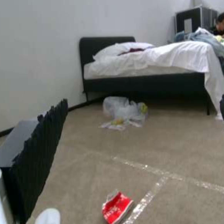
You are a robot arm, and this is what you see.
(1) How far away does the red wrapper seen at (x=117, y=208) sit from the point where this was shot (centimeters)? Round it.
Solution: 84 centimeters
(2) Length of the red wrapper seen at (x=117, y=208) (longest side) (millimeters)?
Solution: 147 millimeters
